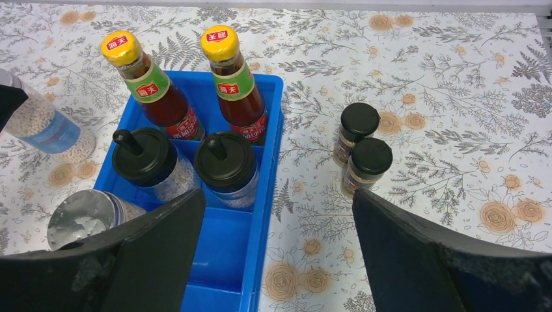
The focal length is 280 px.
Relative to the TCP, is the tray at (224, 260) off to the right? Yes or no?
No.
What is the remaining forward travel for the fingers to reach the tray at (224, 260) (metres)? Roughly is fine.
0.05
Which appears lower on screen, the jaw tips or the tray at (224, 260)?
The tray at (224, 260).
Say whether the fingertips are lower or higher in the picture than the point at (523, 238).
Higher.
